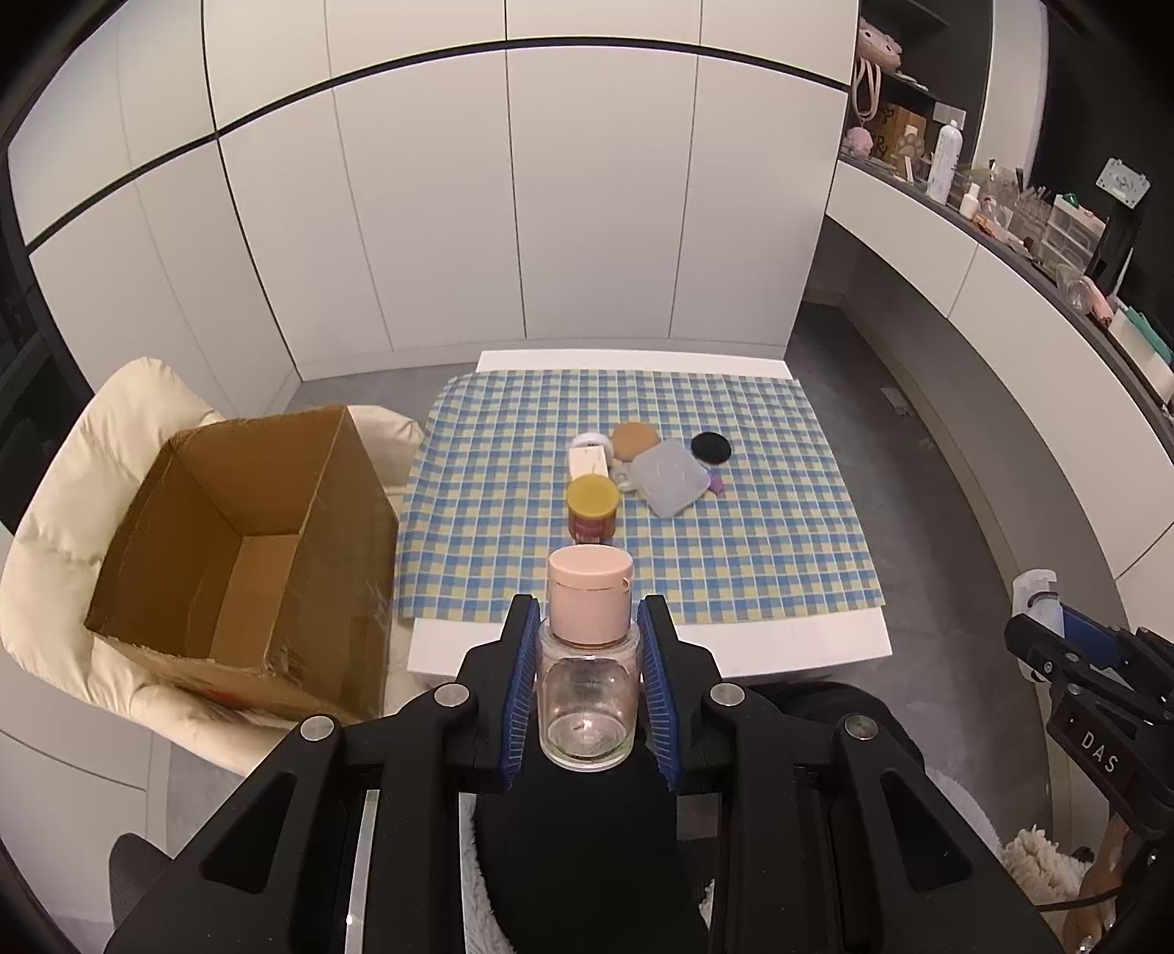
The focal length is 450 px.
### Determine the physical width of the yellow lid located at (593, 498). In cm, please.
5.8

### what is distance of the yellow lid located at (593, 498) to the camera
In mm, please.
479

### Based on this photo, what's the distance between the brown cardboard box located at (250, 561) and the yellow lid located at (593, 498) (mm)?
508

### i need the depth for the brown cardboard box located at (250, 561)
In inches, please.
20.6

